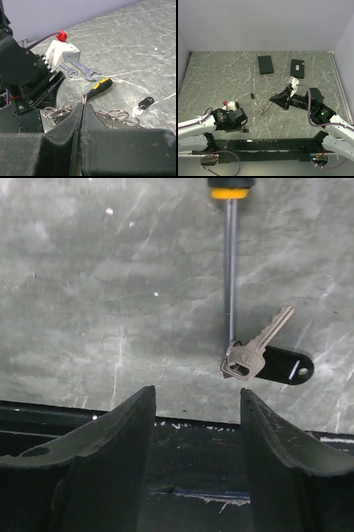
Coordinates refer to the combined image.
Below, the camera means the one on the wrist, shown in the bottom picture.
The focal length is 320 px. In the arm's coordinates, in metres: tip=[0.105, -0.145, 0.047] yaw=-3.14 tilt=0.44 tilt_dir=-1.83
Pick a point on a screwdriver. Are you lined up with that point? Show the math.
Screwdriver: at (230, 273)
Where the gripper would land: (191, 354)
Offset right in the image ≈ 0.020 m
Offset up in the image ≈ 0.048 m
Image right, in the arm's axes = (cos(yaw), sin(yaw)) = (cos(-3.14), sin(-3.14)) = (-1.000, -0.002)
Image up, in the arm's axes = (-sin(yaw), cos(yaw)) = (0.002, -1.000)
Move = offset right * image right + offset up * image up = 0.020 * (-1.000, -0.002) + 0.048 * (0.002, -1.000) = (-0.020, -0.048) m
Target = tip + move = (0.105, -0.145) + (-0.020, -0.048) = (0.085, -0.193) m
Distance to move = sqrt((-0.020)^2 + (-0.048)^2) = 0.052 m
Lined up (within 0.02 m)? 0.052 >= 0.02, so no
